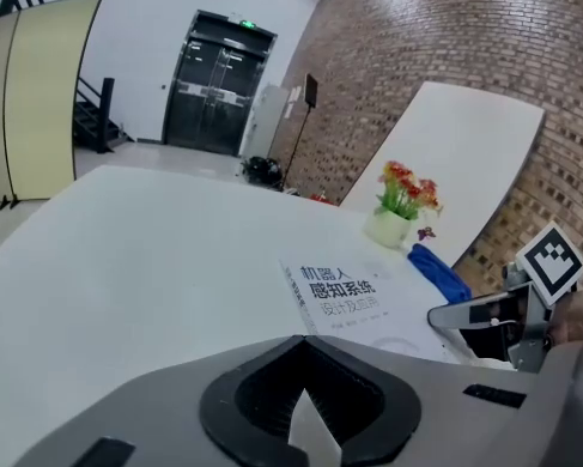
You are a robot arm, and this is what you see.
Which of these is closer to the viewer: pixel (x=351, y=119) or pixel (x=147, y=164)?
Of the two, pixel (x=351, y=119) and pixel (x=147, y=164), the one nearest the camera is pixel (x=351, y=119).
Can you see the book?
yes
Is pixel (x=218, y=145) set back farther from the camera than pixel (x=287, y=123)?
yes
